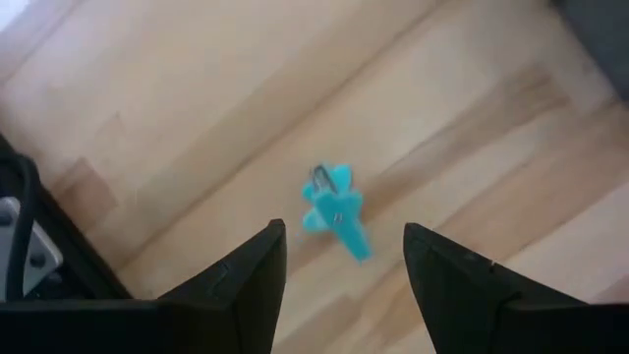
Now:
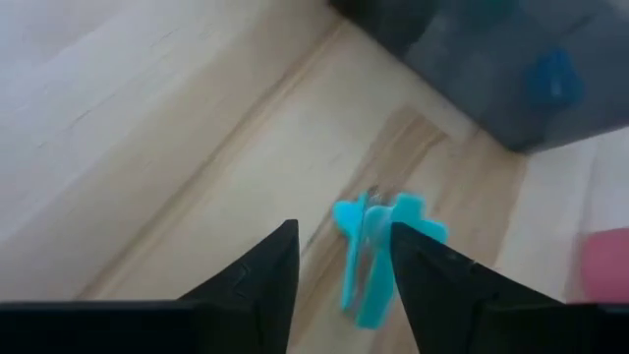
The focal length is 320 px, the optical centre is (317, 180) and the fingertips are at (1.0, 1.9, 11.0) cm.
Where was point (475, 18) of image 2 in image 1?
out of view
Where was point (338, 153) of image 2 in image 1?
[436, 106]
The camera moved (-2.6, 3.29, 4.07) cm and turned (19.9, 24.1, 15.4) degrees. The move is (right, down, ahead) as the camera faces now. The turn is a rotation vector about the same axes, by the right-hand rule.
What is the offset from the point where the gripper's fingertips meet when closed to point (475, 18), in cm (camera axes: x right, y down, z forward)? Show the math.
Same point in image 1: out of view, so can't triangulate
Estimated depth ≈ 14.5 cm
Right of the camera ≈ 7.3 cm
Down from the camera ≈ -7.5 cm
From the fingertips = (right, down, depth) − fingertips = (7.3, -7.5, 14.5) − (1.0, 1.9, 11.0) = (6.3, -9.4, 3.5) cm
Between the fingers? no
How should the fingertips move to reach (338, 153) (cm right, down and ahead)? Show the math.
Same point in image 1: (436, 106)
Lens distortion: small
Without the rotation = (436, 106) rotated by (-19.9, -24.1, -15.4) degrees = (288, 211)
Disparity in y = 211 − 153 = 58 px
Pixels from centre = 211 − 180 = 31 px
Depth = (focal length × move down − pixels from centre × move ahead) / disparity = (320 × 3.29 − 31 × 4.07) / 58 = (1052.8 − 126.17) / 58 = 926.63 / 58 = 16.0 cm
Right of the camera = (x − centre x) × depth / focal length = (338 − 317) × 16.0 / 320 = 1.1 cm
Down from the camera = (y − centre y) × depth / focal length = (153 − 180) × 16.0 / 320 = -1.4 cm
From the fingertips = (right, down, depth) − fingertips = (1.1, -1.4, 16.0) − (1.0, 1.9, 11.0) = (0.1, -3.3, 5.0) cm
Between the fingers? no
